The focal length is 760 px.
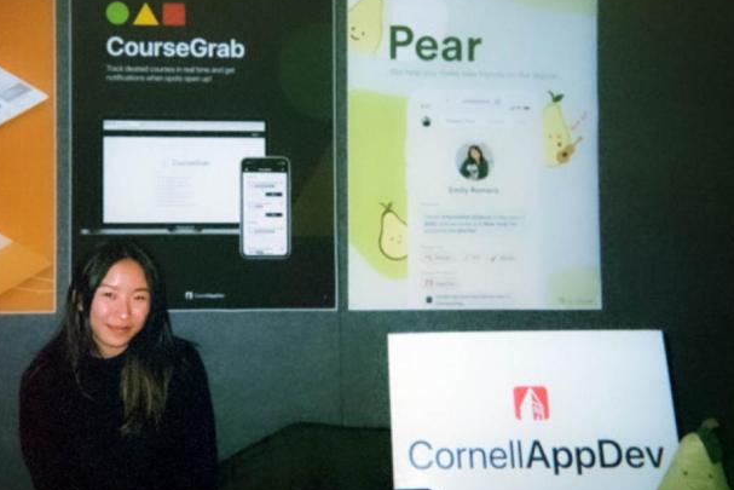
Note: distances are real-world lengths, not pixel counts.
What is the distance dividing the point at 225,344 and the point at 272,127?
58 centimetres

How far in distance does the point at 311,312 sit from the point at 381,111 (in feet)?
1.87

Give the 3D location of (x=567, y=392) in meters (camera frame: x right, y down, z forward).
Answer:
(0.45, 0.33, 1.77)

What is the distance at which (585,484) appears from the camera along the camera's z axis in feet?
5.63

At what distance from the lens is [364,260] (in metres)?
2.05

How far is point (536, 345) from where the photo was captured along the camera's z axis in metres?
1.80

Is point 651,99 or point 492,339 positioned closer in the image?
point 492,339

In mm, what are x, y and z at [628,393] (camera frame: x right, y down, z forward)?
(583, 332, 1789)

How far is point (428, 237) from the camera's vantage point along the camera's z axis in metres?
2.08

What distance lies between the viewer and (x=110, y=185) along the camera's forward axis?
6.35 feet

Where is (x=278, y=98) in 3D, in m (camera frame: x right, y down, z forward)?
(-0.23, -0.39, 2.01)

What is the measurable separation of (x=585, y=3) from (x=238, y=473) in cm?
159

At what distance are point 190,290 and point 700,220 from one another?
1.42m

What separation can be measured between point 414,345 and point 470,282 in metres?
0.41

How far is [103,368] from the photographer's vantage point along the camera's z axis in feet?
6.37

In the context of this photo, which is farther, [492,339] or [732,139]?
[732,139]

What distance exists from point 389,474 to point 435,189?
77 cm

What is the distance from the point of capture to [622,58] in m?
2.17

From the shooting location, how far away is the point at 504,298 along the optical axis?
6.95 feet

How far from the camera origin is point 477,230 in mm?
2103
